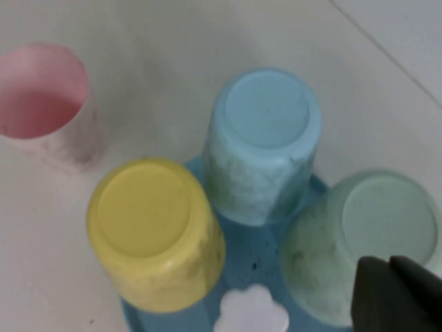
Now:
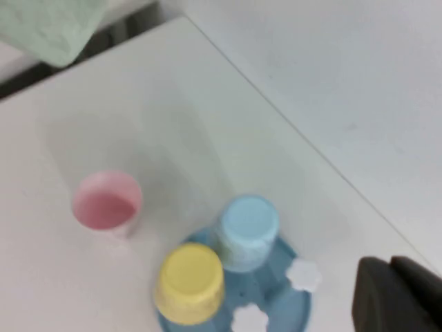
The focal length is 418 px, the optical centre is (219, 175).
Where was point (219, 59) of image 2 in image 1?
out of view
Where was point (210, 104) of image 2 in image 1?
out of view
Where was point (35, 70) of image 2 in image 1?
out of view
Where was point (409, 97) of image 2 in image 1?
out of view
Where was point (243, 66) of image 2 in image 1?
out of view
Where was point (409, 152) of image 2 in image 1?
out of view
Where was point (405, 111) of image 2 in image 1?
out of view
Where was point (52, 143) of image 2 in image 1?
out of view
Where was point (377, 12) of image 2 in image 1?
out of view
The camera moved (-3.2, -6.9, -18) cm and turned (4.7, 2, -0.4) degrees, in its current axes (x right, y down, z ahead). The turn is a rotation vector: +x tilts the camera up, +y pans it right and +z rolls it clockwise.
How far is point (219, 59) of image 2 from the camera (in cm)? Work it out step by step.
Same point in image 1: out of view, so can't triangulate
Depth ≈ 69.5 cm
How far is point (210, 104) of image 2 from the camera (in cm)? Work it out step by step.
Same point in image 1: out of view, so can't triangulate
Depth ≈ 65.2 cm
